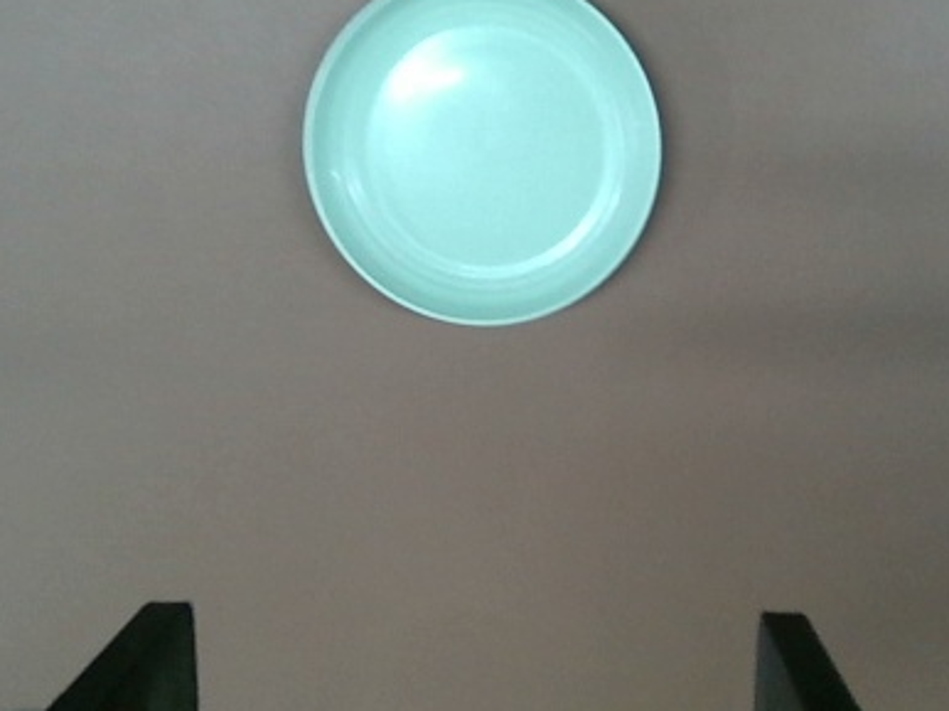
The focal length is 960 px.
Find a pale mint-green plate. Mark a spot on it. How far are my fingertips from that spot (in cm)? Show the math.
Where the fingertips would meet: at (479, 658), depth ≈ 16.4 cm
Pale mint-green plate: at (485, 139), depth ≈ 55.1 cm
Forward = object depth − fingertip depth = 55.1 − 16.4 = 38.7 cm
Right of the fingertips ≈ -2.0 cm
Down from the fingertips ≈ -15.4 cm
Straight-line distance = √(forward² + right² + down²) = √(38.7² + (-2.0)² + (-15.4)²) = 41.7 cm
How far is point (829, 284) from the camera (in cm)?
57.0
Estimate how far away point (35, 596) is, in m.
0.626
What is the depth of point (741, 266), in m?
0.569
